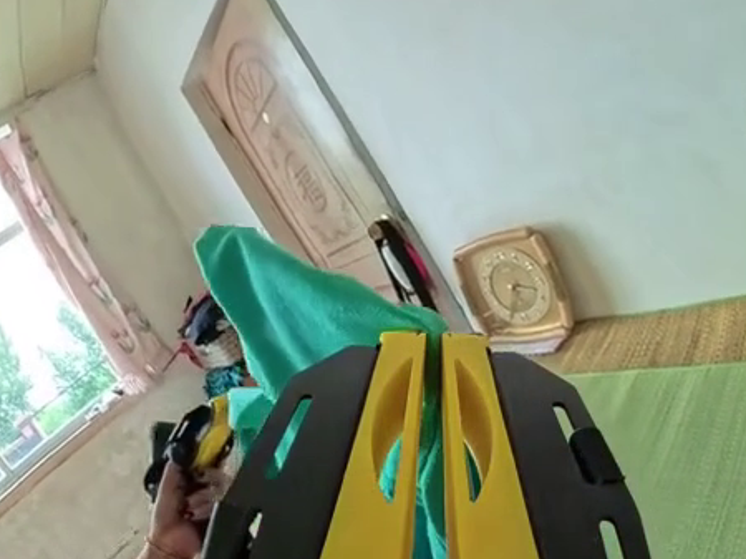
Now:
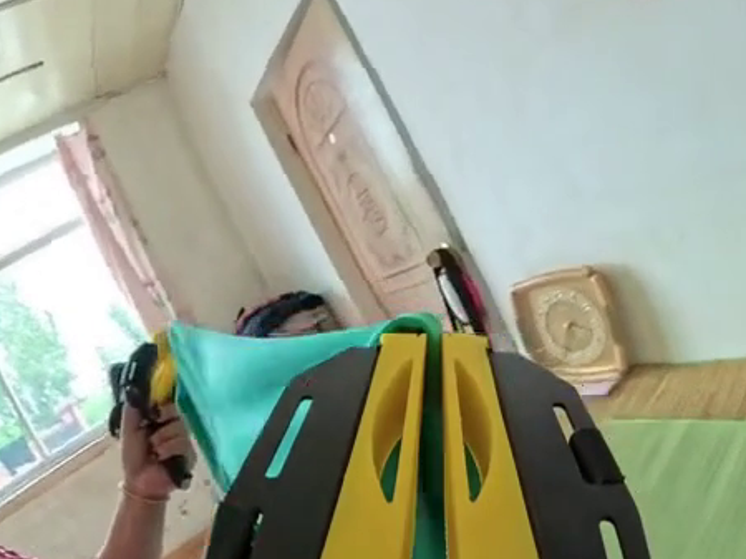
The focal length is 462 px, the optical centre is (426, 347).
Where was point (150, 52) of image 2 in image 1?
[77, 46]
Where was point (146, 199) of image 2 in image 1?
[84, 197]
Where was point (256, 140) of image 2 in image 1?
[189, 126]
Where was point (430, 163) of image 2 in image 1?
[364, 135]
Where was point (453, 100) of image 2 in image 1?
[383, 70]
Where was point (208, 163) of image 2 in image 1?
[143, 154]
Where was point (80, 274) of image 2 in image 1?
[24, 280]
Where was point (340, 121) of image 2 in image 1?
[272, 100]
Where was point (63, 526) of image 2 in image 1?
[36, 539]
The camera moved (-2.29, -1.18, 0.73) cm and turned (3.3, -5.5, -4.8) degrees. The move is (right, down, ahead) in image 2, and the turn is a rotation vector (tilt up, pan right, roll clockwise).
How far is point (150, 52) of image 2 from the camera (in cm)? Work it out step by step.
Match in image 1: (77, 46)
Lens distortion: too large to triangulate
Estimated depth ≈ 262.4 cm
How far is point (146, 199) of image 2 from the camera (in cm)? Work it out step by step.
Match in image 1: (84, 197)
Lens distortion: too large to triangulate
Estimated depth ≈ 288.2 cm
